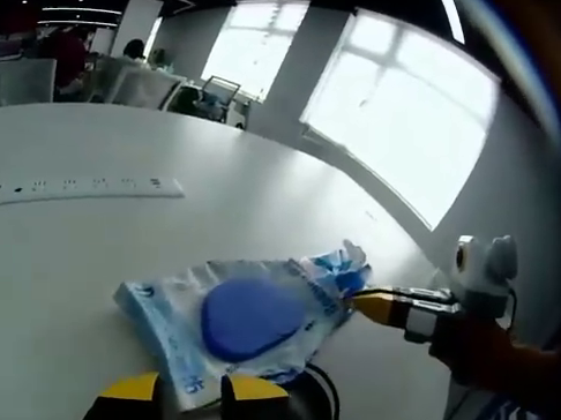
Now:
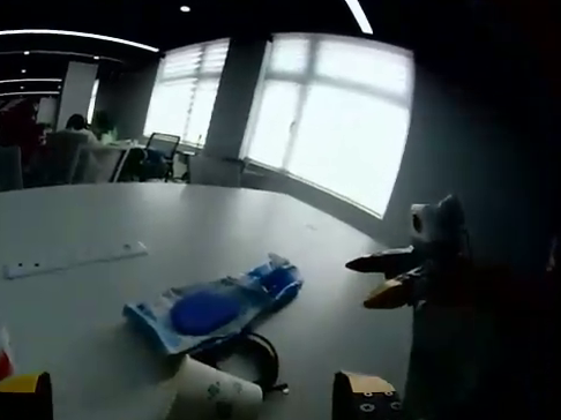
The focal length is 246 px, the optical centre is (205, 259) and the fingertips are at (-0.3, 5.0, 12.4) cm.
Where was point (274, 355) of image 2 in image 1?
[334, 416]
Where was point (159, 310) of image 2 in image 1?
[182, 301]
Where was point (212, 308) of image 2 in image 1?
[267, 312]
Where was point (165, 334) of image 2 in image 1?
[180, 355]
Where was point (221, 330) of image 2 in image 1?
[274, 356]
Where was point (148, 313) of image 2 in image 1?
[159, 303]
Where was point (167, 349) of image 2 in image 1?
[179, 394]
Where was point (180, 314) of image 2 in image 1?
[214, 315]
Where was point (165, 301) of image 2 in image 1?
[195, 284]
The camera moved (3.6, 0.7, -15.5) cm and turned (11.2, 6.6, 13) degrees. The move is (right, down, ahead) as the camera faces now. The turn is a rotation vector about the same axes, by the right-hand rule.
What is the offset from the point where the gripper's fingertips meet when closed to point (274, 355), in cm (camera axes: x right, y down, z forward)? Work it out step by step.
Match in image 1: (334, 416)
Lens distortion: too large to triangulate
Depth by eye ~ 31.8 cm
Right of the camera ~ 9.7 cm
Down from the camera ~ 13.5 cm
From the fingertips = (right, down, depth) - fingertips = (9.7, 13.5, 31.8) - (-0.3, 5.0, 12.4) = (10.0, 8.5, 19.4) cm
Is that point where the fingertips would close? no
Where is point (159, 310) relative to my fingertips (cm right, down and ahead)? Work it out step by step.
Match in image 1: (182, 301)
Lens distortion: small
Without the rotation = (182, 301) rotated by (-11.2, -6.6, -13) degrees = (168, 362)
Shift in y = 362 - 310 = 52 px
Pixels from centre = 362 - 259 = 103 px
Depth = (focal length * move down - pixels from centre * move ahead) / shift = (246 * 0.7 - 103 * (-15.5)) / 52 = (172.2 - (-1596.5)) / 52 = 1768.7 / 52 = 34.0 cm
Right of the camera ~ -6.5 cm
Down from the camera ~ 7.2 cm
From the fingertips = (right, down, depth) - fingertips = (-6.5, 7.2, 34.0) - (-0.3, 5.0, 12.4) = (-6.2, 2.2, 21.6) cm
Is that point where the fingertips would close? no
